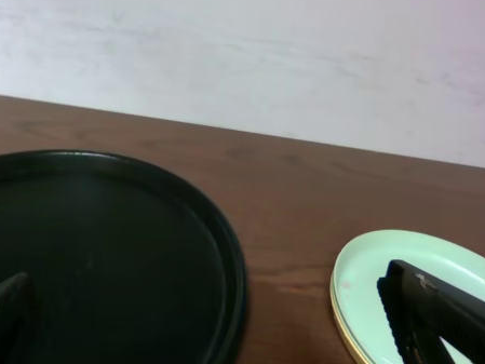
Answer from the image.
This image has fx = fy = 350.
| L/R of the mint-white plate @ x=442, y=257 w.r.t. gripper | Right |
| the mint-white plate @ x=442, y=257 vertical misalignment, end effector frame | 6.2 in down |
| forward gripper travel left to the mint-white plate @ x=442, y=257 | 8.4 in |
